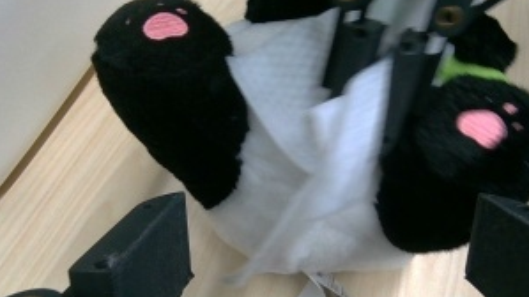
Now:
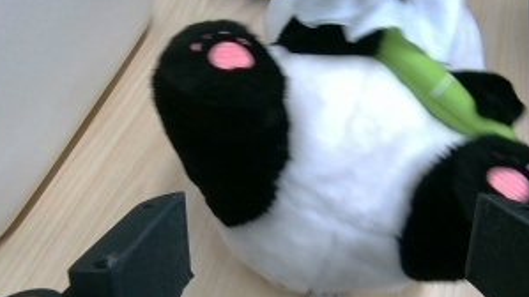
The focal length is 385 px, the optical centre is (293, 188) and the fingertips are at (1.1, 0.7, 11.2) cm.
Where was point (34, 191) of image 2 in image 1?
[28, 150]
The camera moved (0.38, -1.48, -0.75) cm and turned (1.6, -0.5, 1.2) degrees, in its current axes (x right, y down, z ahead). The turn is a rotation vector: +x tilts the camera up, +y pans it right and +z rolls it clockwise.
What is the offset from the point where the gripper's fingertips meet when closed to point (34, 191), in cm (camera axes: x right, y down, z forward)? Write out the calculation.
Match in image 1: (28, 150)
Lens distortion: small
With the camera's turn undone = (28, 150) rotated by (-1.6, 0.5, -1.2) degrees = (33, 166)
Parallax in y = 166 - 191 = -25 px
Pixels from centre = 166 - 188 = -22 px
Depth = (focal length · move down - pixels from centre · move ahead) / parallax = (385 · (-1.48) - (-22) · (-0.75)) / (-25) = (-569.8 - 16.5) / (-25) = -586.3 / (-25) = 23.5 cm
Right of the camera ≈ -16.0 cm
Down from the camera ≈ 0.2 cm
Offset = (right, down, depth) - fingertips = (-16.0, 0.2, 23.5) - (1.1, 0.7, 11.2) = (-17.1, -0.5, 12.3) cm
Is that point where the fingertips would close? no
